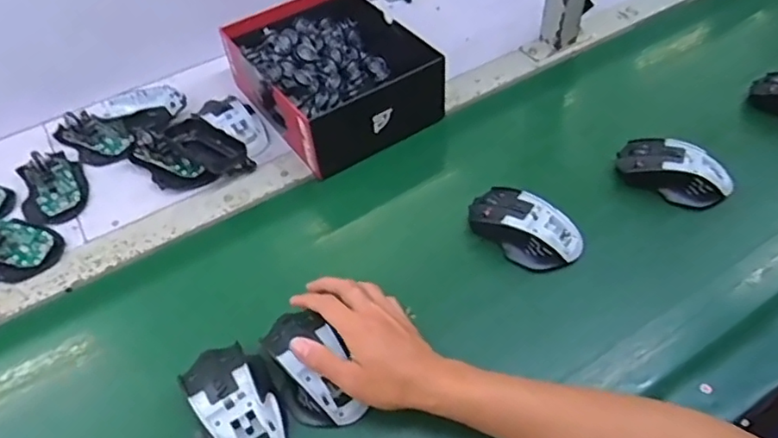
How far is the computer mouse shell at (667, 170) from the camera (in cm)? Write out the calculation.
Opposite edges: (623, 146), (729, 195)
Actual size ≈ 12.6 cm
Apparent size = √((729 - 623)² + (195 - 146)²) = 117 px
Focal length ≈ 580 px
Distance from the camera = focal length × actual size / apparent size = 580 × 12.6 / 117 = 62.5 cm
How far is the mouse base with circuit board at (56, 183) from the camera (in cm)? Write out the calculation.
Opposite edges: (52, 152), (52, 224)
Actual size ≈ 8.4 cm
Apparent size = 224 - 152 = 72 px
Distance from the camera = focal length × actual size / apparent size = 580 × 8.4 / 72 = 67.7 cm
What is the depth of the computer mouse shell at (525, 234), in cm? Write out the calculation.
Opposite edges: (479, 196), (573, 262)
Actual size ≈ 11.6 cm
Apparent size = √((573 - 479)² + (262 - 196)²) = 115 px
Distance from the camera = focal length × actual size / apparent size = 580 × 11.6 / 115 = 58.5 cm
